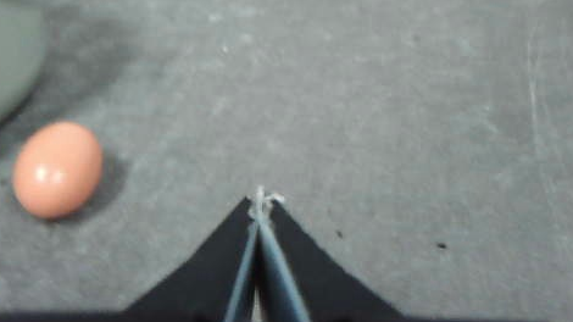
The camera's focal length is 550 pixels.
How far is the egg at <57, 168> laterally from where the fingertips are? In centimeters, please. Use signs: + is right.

-10

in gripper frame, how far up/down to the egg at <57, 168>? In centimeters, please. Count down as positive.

6

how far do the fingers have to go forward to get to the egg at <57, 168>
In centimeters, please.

13

